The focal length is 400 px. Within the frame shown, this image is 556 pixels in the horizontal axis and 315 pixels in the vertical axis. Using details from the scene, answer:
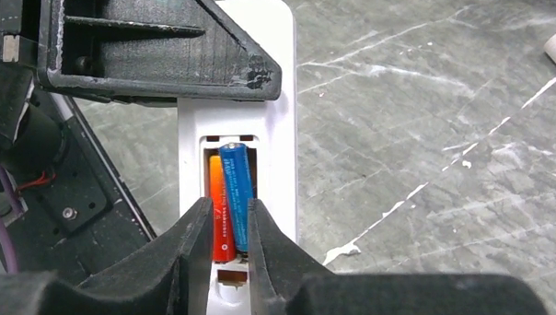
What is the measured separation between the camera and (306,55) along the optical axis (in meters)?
0.413

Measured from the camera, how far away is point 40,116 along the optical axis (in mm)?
351

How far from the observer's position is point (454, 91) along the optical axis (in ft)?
1.266

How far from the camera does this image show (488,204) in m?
0.346

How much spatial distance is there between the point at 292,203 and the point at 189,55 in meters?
0.068

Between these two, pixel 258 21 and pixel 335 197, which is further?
pixel 335 197

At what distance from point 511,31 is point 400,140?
16.1cm

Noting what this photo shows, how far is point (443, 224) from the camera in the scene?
0.342 metres

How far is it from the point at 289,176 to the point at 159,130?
0.271m

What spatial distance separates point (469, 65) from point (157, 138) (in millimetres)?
309

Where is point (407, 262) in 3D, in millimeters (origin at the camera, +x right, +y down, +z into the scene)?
(104, 85, 333)

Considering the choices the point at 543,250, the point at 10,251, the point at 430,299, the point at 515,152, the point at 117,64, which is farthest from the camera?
the point at 515,152

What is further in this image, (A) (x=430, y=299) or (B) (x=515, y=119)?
(B) (x=515, y=119)

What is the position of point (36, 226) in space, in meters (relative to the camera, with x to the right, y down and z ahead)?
(-0.228, 0.065, 0.357)

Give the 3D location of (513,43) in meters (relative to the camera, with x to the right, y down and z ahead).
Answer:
(0.224, -0.109, 0.400)

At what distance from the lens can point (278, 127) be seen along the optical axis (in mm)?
154

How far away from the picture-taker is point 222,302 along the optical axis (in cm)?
15.6

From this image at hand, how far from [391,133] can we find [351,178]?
5.8 cm

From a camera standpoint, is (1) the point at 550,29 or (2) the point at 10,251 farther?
(1) the point at 550,29

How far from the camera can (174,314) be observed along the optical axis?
0.076 meters

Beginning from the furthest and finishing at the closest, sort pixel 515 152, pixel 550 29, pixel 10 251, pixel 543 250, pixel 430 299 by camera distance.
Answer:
pixel 550 29
pixel 515 152
pixel 543 250
pixel 10 251
pixel 430 299

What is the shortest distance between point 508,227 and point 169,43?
0.312m

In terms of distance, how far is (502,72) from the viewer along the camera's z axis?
1.280 feet
